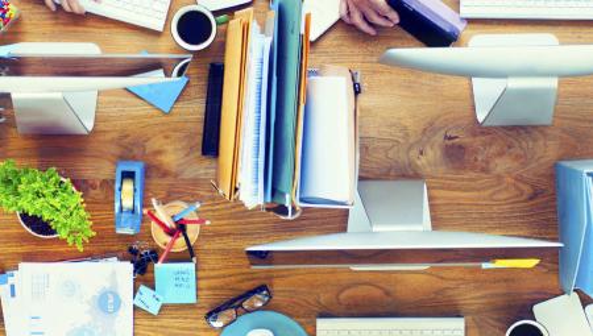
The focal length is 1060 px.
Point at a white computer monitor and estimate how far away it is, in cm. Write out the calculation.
Pixel: (395, 239)
Opposite edges: (245, 249), (559, 244)
Span in the image = √((559 - 245)² + (249 - 244)²) = 314 px
True span ≈ 54.0 cm
Distance = focal length × true span / span in the image = 1060 × 54.0 / 314 = 182.3 cm
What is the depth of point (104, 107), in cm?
200.5
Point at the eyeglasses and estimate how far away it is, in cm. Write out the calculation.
Pixel: (236, 305)
Opposite edges: (207, 322), (269, 290)
Span in the image = √((269 - 207)² + (322 - 290)²) = 70 px
True span ≈ 13.1 cm
Distance = focal length × true span / span in the image = 1060 × 13.1 / 70 = 198.4 cm
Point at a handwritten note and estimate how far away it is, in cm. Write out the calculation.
Pixel: (175, 282)
Opposite edges: (157, 264), (197, 301)
Span in the image = √((197 - 157)² + (301 - 264)²) = 54 px
True span ≈ 10.2 cm
Distance = focal length × true span / span in the image = 1060 × 10.2 / 54 = 200.2 cm
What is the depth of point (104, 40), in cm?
200.3
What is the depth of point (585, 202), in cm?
185.5
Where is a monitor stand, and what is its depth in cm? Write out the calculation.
Pixel: (514, 90)
Opposite edges: (510, 34), (517, 125)
Span in the image = √((517 - 510)² + (125 - 34)²) = 91 px
True span ≈ 16.8 cm
Distance = focal length × true span / span in the image = 1060 × 16.8 / 91 = 195.7 cm
